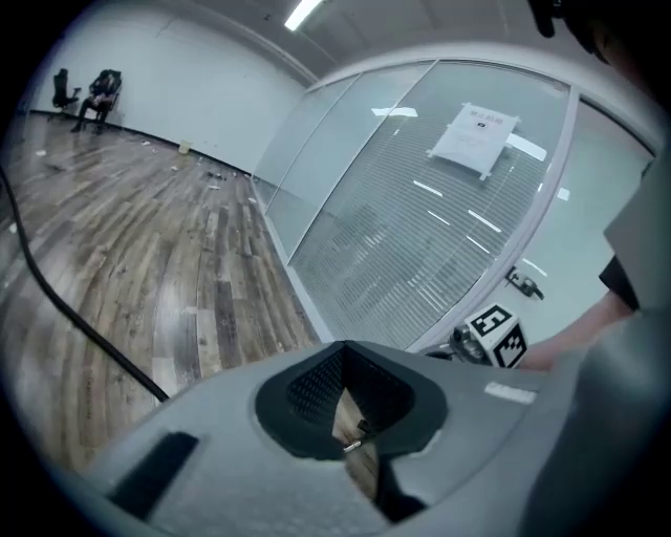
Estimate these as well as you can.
1. What is the depth value of point column 291, row 216? Tell me briefly.
Point column 291, row 216 sits about 150.8cm away.
2. What's the camera depth reading for point column 269, row 338? Tell me briefly.
It's 76.4cm away.
3. Checking: how far is point column 408, row 126 from my camera right now? Tell me briefly.
It's about 79.6cm away.
4. Range to point column 382, row 334? Tell me briefly.
Around 76.5cm.
